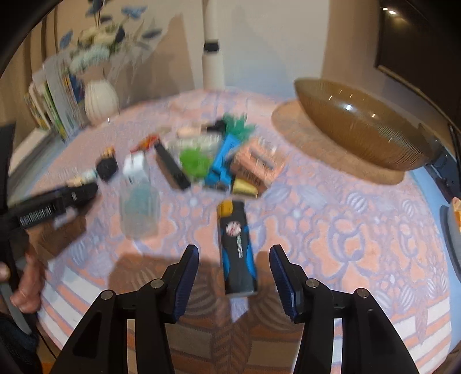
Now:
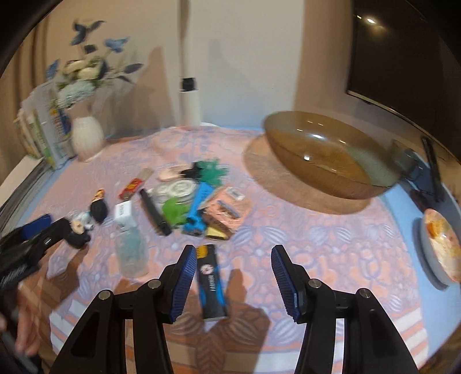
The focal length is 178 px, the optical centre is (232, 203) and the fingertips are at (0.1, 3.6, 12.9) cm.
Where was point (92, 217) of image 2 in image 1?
[98, 177]
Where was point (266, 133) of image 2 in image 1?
[297, 94]
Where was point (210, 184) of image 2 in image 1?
[236, 138]
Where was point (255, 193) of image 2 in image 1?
[287, 152]
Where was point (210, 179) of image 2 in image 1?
[237, 133]
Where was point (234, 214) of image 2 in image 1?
[268, 165]
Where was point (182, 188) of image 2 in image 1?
[204, 142]
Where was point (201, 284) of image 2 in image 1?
[225, 249]
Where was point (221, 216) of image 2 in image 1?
[252, 165]
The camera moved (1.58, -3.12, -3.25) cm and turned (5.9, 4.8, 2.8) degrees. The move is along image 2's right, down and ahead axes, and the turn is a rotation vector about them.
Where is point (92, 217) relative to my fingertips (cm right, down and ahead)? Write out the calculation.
Match in image 1: (98, 177)
Lens distortion: too large to triangulate
Depth ≈ 21.7 cm
Right of the camera ≈ -22.1 cm
Down from the camera ≈ 2.3 cm
From the fingertips = (right, down, depth) - fingertips = (-22.1, 2.3, 21.7) - (0.1, 3.6, 12.9) = (-22.2, -1.3, 8.8) cm
If I closed now, would that point be between the fingertips? no
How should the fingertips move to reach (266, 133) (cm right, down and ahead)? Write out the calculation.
Match in image 1: (297, 94)
Lens distortion: too large to triangulate
Depth ≈ 24.2 cm
Right of the camera ≈ 5.0 cm
Down from the camera ≈ -10.3 cm
From the fingertips = (right, down, depth) - fingertips = (5.0, -10.3, 24.2) - (0.1, 3.6, 12.9) = (4.9, -13.9, 11.3) cm
If I closed now, would that point be between the fingertips? no
